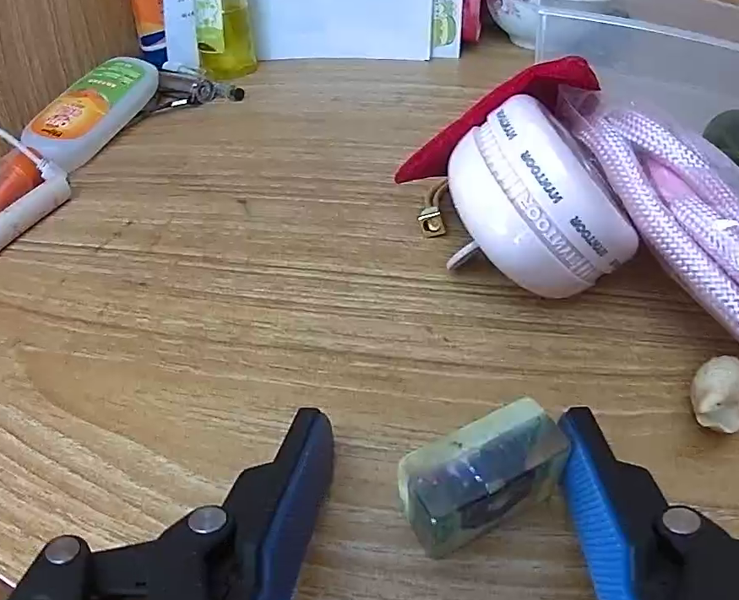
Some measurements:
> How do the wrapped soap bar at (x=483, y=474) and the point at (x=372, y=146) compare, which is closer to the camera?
the wrapped soap bar at (x=483, y=474)
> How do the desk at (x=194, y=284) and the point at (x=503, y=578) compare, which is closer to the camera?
the point at (x=503, y=578)
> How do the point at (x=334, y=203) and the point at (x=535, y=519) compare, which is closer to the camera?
the point at (x=535, y=519)
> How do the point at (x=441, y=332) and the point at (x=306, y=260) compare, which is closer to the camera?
the point at (x=441, y=332)
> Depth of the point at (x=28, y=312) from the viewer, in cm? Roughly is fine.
around 18 cm
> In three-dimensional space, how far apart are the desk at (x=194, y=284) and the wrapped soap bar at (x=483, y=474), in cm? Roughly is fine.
around 13 cm
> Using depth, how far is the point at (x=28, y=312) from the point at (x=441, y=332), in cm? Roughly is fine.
around 16 cm
